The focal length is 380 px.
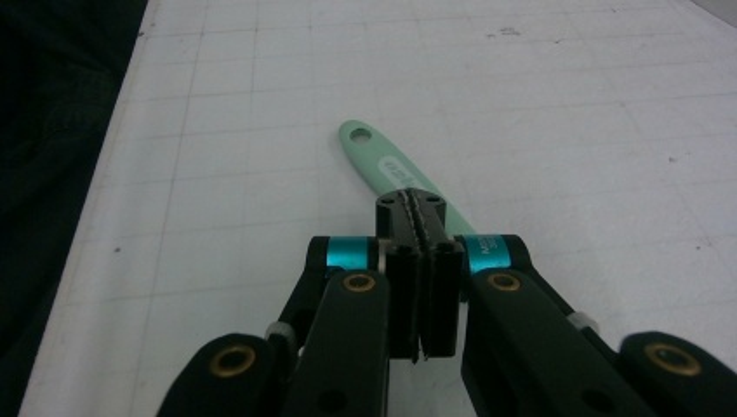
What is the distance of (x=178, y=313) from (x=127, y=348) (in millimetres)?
14

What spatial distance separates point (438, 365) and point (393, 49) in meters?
0.13

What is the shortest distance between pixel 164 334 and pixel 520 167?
0.395 ft

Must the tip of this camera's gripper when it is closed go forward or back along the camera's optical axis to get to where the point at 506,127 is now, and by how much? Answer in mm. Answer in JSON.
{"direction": "forward", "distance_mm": 26}

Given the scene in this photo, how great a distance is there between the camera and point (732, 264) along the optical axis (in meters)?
0.11

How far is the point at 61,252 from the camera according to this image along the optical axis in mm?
116

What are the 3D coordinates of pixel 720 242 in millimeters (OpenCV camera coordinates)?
(109, 10, 115)

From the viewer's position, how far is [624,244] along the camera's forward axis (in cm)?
11.5

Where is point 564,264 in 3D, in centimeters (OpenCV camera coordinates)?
(5.8, 1.6, 11.1)

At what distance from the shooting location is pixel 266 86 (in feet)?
0.49

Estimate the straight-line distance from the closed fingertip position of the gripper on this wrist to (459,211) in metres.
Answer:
0.02

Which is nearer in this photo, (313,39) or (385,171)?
(385,171)

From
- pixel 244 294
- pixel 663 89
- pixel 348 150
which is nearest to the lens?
pixel 244 294

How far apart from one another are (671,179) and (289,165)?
130mm

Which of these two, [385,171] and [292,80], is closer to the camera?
[385,171]

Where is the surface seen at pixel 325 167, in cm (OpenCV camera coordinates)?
(-1.4, -1.4, 12.8)

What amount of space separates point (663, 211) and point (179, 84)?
0.18m

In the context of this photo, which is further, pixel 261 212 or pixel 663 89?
pixel 663 89

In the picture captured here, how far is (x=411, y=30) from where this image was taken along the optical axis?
0.17 m

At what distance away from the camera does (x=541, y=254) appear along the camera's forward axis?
0.11 m

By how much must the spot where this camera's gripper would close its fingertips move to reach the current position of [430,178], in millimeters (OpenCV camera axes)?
(12, -19, 14)

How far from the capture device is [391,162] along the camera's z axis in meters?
0.12

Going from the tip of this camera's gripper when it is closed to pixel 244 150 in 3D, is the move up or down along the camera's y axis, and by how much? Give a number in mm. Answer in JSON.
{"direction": "up", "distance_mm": 29}

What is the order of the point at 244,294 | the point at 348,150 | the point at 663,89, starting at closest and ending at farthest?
the point at 244,294, the point at 348,150, the point at 663,89

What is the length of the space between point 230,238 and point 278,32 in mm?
102

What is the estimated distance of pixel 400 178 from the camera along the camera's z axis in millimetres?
117

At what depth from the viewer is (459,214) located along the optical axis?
116 millimetres
